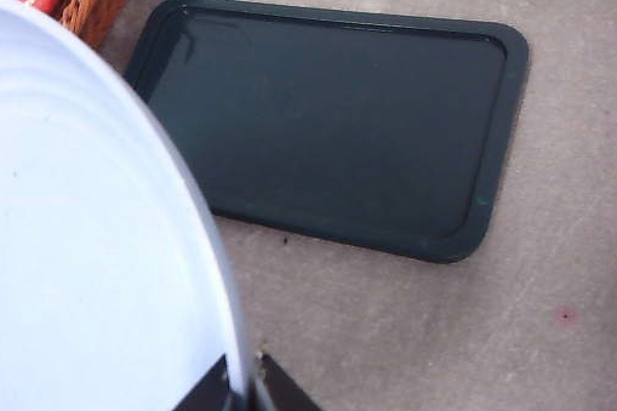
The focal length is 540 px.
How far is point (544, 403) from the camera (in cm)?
28.3
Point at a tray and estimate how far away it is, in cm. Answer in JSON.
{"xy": [356, 119], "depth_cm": 35.9}
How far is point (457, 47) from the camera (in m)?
0.359
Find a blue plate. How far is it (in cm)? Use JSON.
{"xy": [30, 252], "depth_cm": 17.5}
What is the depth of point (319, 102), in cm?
37.0
